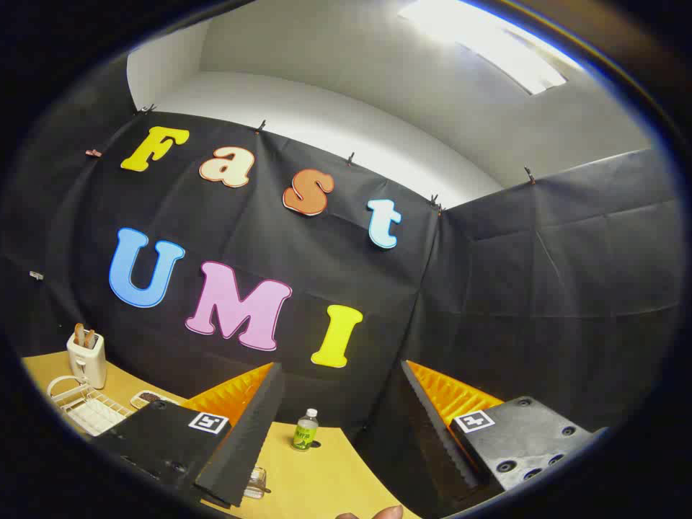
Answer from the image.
Question: Give me the depth of the point at column 400, row 242.
[A] 110 cm
[B] 197 cm
Answer: [A] 110 cm

Question: Checking: how far is the point at column 393, row 280 from my camera right now?
[A] 104 cm
[B] 458 cm
[C] 218 cm
[D] 49 cm
Answer: [A] 104 cm

Question: depth of the point at column 489, row 163
[A] 367 cm
[B] 170 cm
[C] 796 cm
Answer: [B] 170 cm

Question: How far is the point at column 417, row 273 from me, looking through this camera?
[A] 23 cm
[B] 110 cm
[C] 51 cm
Answer: [B] 110 cm

Question: Please tell me whether the point at column 298, row 386 or the point at column 272, row 126 is farther from the camera.
[A] the point at column 272, row 126
[B] the point at column 298, row 386
Answer: [A] the point at column 272, row 126

Question: Along the viewing direction, how far away is the point at column 542, row 279?
[A] 44 cm
[B] 21 cm
[C] 30 cm
[D] 63 cm
Answer: [D] 63 cm

Question: Find the real distance, not the image one, between the point at column 400, row 242 and the point at column 298, row 386.
[A] 355 cm
[B] 174 cm
[C] 85 cm
Answer: [C] 85 cm

Question: Tell me the distance between the point at column 542, row 279 and the point at column 272, row 126.
[A] 277 cm
[B] 159 cm
Answer: [B] 159 cm

